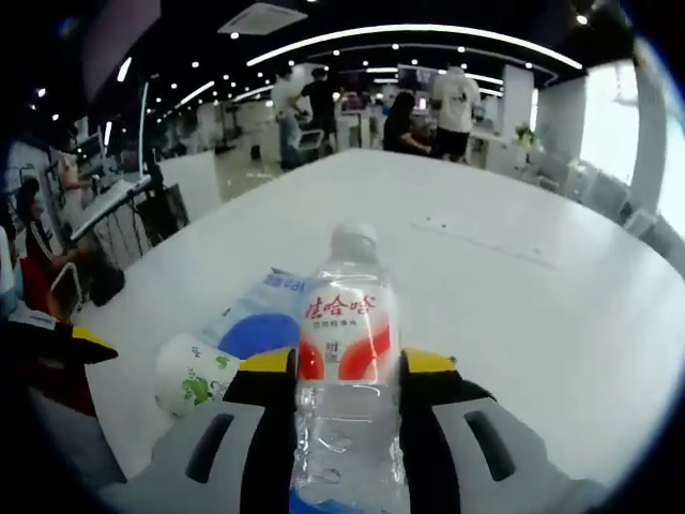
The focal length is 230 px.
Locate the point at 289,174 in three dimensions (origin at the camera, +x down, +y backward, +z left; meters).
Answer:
(-0.253, -0.686, 0.186)

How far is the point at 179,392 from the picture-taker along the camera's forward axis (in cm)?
9.8

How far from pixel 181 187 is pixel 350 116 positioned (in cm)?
265.8

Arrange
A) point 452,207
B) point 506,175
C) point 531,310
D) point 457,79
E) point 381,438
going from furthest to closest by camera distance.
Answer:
1. point 506,175
2. point 457,79
3. point 452,207
4. point 531,310
5. point 381,438

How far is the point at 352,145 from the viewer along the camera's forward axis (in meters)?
3.311

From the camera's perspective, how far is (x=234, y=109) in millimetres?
3515

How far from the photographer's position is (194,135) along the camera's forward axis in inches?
128.02

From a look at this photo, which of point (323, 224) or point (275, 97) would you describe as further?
point (275, 97)

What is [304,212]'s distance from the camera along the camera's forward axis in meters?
0.447

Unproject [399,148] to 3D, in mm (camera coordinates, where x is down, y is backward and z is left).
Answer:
(-1079, -2137, -543)

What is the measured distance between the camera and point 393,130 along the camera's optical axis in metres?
2.092

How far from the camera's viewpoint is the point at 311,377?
83 mm

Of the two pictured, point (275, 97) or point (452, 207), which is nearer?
point (452, 207)

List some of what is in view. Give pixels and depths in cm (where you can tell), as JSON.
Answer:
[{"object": "wipes pack", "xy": [257, 321], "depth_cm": 21.9}, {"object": "white table", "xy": [514, 289], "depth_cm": 25.0}, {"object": "clear water bottle", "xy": [347, 353]}]

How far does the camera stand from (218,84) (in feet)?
9.958

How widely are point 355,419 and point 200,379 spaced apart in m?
0.105

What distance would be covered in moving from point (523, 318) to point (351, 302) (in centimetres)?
24.9

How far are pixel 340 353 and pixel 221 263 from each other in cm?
30.5
